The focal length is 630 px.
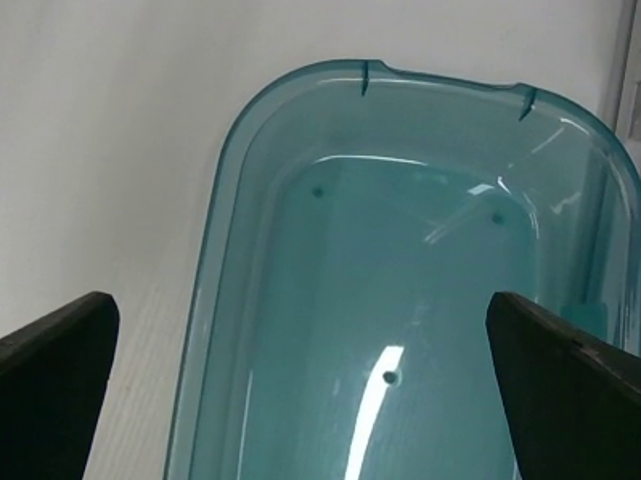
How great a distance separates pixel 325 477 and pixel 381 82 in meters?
0.252

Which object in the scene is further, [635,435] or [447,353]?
[447,353]

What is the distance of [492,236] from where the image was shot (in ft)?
1.442

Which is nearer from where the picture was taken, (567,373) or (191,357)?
(567,373)

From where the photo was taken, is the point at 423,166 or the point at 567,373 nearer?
the point at 567,373

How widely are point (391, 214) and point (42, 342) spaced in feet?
1.128

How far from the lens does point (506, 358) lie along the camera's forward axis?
13.9 cm

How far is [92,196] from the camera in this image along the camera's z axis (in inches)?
16.72

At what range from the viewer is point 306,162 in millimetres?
433

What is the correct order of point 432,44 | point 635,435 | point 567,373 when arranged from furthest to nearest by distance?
point 432,44 → point 567,373 → point 635,435

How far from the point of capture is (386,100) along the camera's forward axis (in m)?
0.379

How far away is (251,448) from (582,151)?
278 millimetres

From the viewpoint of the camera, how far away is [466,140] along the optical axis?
1.344 feet

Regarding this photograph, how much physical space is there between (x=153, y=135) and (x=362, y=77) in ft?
0.520

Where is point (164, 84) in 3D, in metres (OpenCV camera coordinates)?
(-0.110, -0.110, 0.438)

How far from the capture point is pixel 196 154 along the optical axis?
1.424ft

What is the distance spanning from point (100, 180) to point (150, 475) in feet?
0.648

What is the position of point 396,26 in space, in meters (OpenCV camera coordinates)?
(0.055, -0.157, 0.457)

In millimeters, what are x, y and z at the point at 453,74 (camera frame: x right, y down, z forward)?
(98, -121, 457)

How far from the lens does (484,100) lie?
37.1 cm

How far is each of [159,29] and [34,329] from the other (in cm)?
37.4

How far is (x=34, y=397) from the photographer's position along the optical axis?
0.106 meters

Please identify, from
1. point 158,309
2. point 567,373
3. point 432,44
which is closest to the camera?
point 567,373
